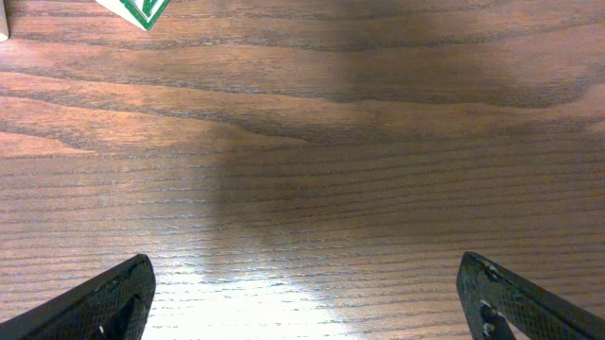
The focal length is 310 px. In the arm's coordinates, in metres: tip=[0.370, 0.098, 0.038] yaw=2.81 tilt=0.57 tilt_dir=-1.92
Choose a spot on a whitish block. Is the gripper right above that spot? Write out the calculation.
Whitish block: at (137, 15)
Spot straight below the gripper: (298, 257)
Gap right in the image ≈ -0.077 m
Gap up in the image ≈ 0.113 m
Image right, in the arm's axes = (cos(yaw), sin(yaw)) = (cos(2.81), sin(2.81)) = (-0.946, 0.326)
Image up, in the arm's axes = (-sin(yaw), cos(yaw)) = (-0.326, -0.946)
Move = gap right * image right + gap up * image up = -0.077 * (-0.946, 0.326) + 0.113 * (-0.326, -0.946) = (0.036, -0.132) m
Target = tip + move = (0.370, 0.098) + (0.036, -0.132) = (0.406, -0.034) m
Distance to move = sqrt(0.036^2 + (-0.132)^2) = 0.137 m
Lined up (within 0.02 m)? 0.137 >= 0.02, so no
